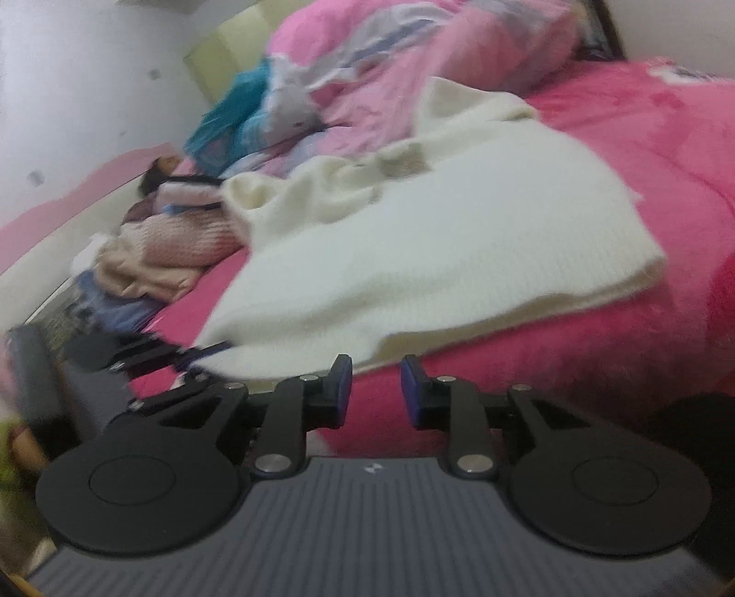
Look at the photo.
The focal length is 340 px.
The distance from the camera to the surface at <430, 52> is 59 cm.
Seen from the camera, of the surface at <267, 480> and the surface at <291, 161> the further one is the surface at <291, 161>.
Between the surface at <546, 401> and the surface at <545, 86>, the one that comes first in depth is the surface at <546, 401>.
